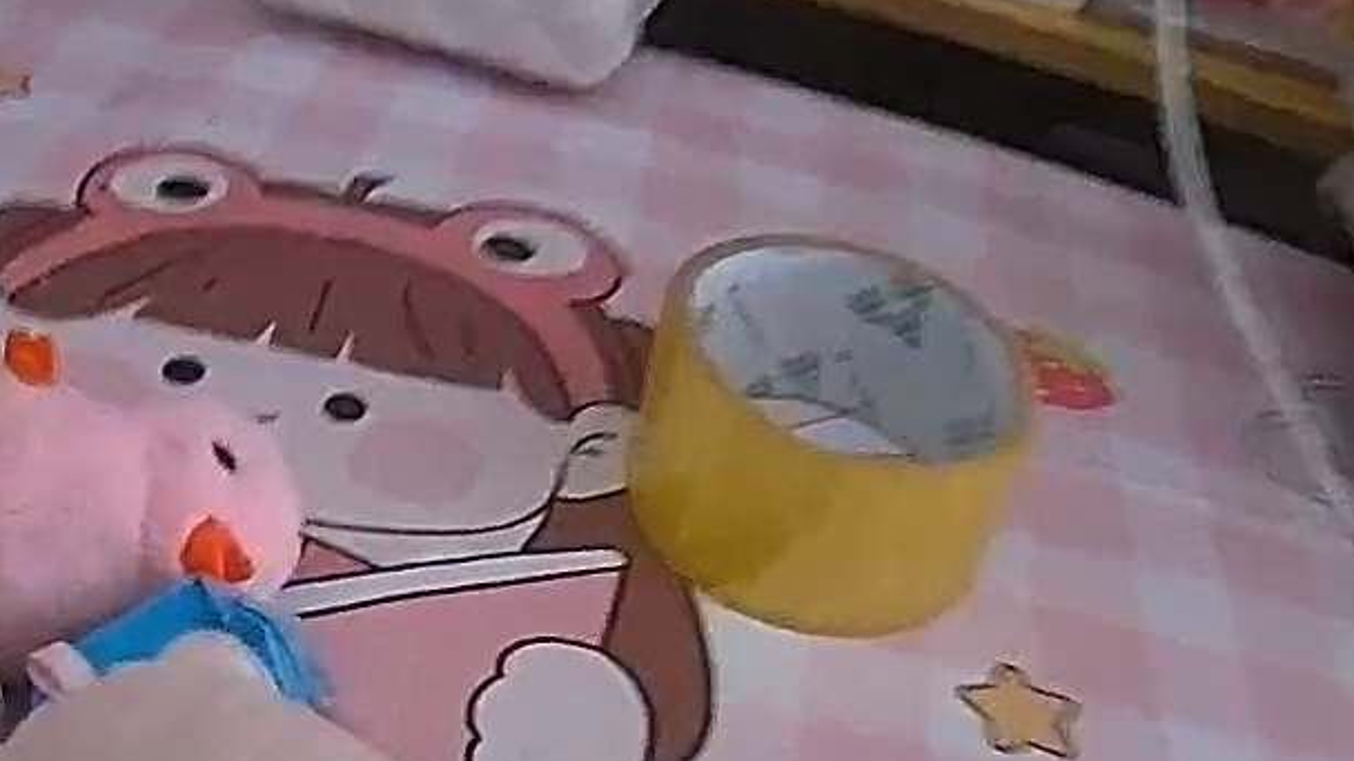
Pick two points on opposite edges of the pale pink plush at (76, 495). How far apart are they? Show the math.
Physical size ≈ 4.8 cm
Edge pixels: (26, 332), (114, 615)
Size in pixels = sqrt((114 - 26)^2 + (615 - 332)^2) = 296 px
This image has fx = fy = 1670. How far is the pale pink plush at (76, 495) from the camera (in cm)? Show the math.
Distance from the camera = focal length * physical size / size in pixels = 1670 * 4.8 / 296 = 27.1 cm
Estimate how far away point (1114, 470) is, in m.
0.38
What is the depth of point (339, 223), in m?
0.41
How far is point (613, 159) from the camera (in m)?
0.46
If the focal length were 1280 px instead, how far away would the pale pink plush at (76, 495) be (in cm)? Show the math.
Distance from the camera = focal length * physical size / size in pixels = 1280 * 4.8 / 296 = 20.8 cm
